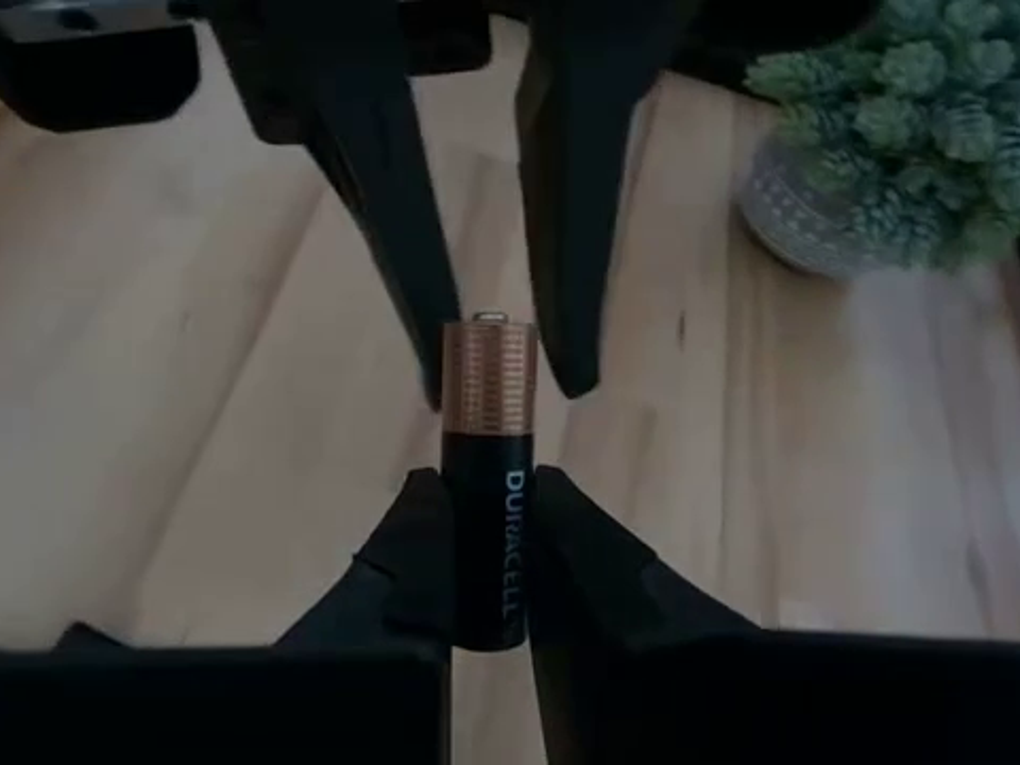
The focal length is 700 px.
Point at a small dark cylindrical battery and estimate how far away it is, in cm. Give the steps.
Pixel: (491, 343)
Edge pixels: (488, 313), (488, 649)
Apparent span = 649 - 313 = 336 px
Physical span ≈ 4.8 cm
Depth = focal length × physical span / apparent span = 700 × 4.8 / 336 = 10.0 cm
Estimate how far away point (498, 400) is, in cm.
9.8
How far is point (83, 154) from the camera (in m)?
0.322
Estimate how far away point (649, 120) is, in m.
0.408
